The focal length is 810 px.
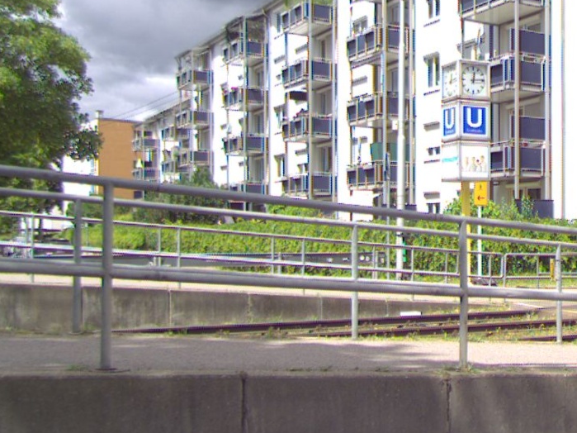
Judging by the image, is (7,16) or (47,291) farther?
(7,16)

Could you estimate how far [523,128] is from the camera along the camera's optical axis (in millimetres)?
25779

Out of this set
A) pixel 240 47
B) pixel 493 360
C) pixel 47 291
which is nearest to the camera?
pixel 493 360

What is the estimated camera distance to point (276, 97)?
48.9 meters

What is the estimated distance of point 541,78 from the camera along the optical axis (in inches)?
1026

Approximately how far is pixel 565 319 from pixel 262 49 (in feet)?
133

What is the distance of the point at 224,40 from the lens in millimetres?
52152

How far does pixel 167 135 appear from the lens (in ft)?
238

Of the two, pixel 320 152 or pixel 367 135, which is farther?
pixel 320 152

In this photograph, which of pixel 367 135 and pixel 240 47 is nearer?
pixel 367 135

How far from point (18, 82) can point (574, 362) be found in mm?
29073

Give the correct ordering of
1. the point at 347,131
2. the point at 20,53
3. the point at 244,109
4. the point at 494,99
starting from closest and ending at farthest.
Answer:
the point at 494,99 → the point at 20,53 → the point at 347,131 → the point at 244,109

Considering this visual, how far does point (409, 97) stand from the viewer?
34.6m

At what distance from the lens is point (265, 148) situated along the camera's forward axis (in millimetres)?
50683

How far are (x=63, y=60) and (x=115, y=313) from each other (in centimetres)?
2144

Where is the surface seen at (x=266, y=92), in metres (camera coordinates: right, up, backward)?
(-1.13, 7.21, -50.38)

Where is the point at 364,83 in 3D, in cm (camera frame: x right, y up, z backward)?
(364, 607, -3863)

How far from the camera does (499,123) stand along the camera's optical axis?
2868cm

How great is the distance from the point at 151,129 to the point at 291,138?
126 feet

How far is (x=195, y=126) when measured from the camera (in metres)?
64.0

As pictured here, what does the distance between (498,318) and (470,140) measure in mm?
5482

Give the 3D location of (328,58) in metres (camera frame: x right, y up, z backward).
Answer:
(2.13, 7.68, -41.55)

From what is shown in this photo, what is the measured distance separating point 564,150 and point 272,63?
27.0 meters
